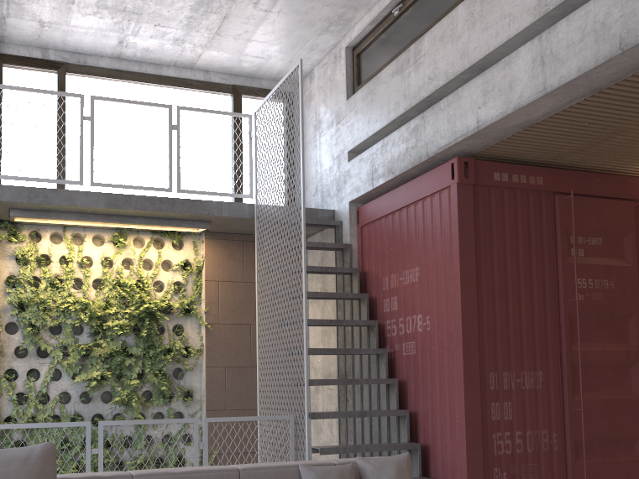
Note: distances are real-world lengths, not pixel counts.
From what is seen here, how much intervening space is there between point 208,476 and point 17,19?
5.82 meters

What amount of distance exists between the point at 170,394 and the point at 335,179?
310cm

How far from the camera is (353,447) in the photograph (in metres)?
6.20

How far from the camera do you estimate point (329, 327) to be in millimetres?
8392

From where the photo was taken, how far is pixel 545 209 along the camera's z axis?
6.78 metres

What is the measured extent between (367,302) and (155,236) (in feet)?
8.85

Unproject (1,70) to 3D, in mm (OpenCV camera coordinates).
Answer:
(-3518, -1854, 8247)

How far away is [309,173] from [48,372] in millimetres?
3888

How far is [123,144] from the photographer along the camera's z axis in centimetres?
867

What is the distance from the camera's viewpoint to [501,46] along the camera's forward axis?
5870 millimetres

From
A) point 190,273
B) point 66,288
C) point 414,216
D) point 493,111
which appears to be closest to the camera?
point 493,111

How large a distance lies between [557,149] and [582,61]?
162 cm

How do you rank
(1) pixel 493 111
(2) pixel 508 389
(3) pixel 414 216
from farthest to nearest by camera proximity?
(3) pixel 414 216 > (2) pixel 508 389 > (1) pixel 493 111

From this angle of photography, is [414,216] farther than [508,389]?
Yes

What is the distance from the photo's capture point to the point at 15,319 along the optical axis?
25.5ft

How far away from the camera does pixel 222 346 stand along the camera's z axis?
845cm

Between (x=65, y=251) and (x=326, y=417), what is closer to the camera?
(x=326, y=417)

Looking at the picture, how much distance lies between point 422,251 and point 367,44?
2551 mm

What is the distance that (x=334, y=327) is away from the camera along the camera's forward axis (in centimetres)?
827

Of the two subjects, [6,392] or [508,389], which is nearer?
[508,389]

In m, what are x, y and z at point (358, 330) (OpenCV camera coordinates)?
(0.41, 0.95, 7.68)

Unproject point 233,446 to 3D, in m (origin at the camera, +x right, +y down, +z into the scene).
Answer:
(-0.99, 2.39, 8.28)

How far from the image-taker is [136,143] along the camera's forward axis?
873 centimetres
